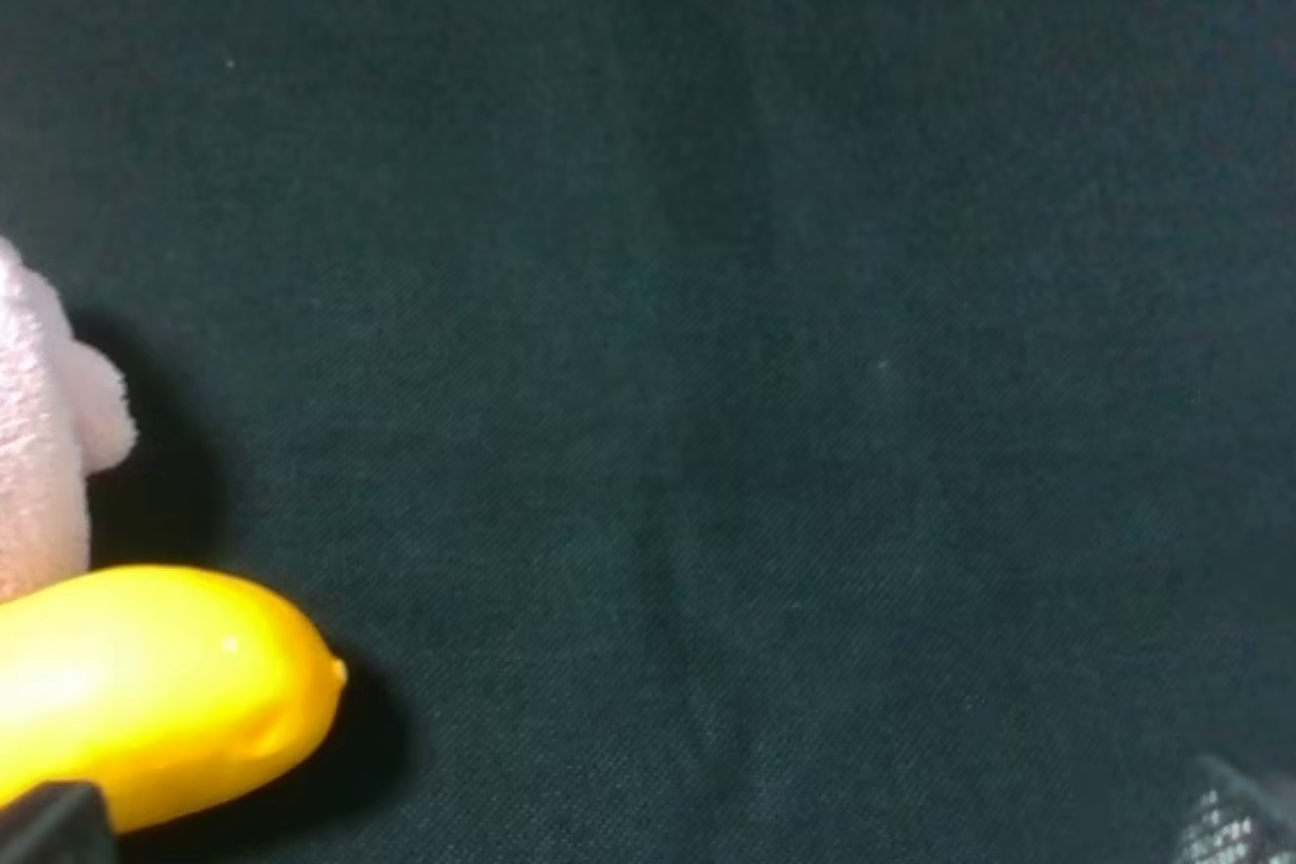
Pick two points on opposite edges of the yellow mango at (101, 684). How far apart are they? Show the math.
True size ≈ 6.1 cm
Opposite edges: (90, 573), (117, 831)
Size in pixels = √((117 − 90)² + (831 − 573)²) = 259 px
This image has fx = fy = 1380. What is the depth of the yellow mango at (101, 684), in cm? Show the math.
Distance from the camera = focal length × true size ÷ size in pixels = 1380 × 6.1 ÷ 259 = 32.5 cm
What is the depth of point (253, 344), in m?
0.41
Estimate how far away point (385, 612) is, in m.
0.38
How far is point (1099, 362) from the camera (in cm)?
44.0
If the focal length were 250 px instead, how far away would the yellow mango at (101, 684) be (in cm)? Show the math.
Distance from the camera = focal length × true size ÷ size in pixels = 250 × 6.1 ÷ 259 = 5.9 cm
